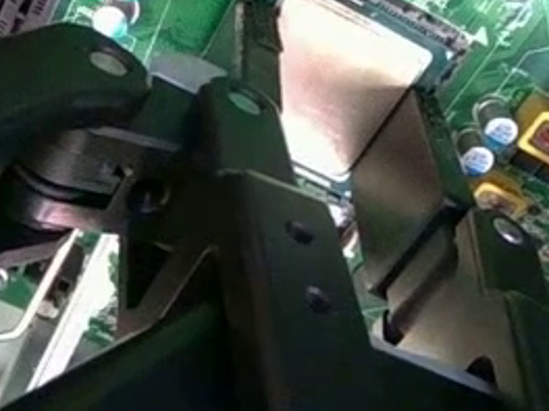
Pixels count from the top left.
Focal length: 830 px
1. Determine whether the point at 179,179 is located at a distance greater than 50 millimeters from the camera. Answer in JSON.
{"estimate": true}
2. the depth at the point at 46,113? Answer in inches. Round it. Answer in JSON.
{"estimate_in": 4}
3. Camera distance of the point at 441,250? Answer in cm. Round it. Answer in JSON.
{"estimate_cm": 12}
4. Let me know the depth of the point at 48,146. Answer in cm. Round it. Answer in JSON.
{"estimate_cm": 10}
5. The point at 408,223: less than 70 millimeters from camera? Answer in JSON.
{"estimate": false}
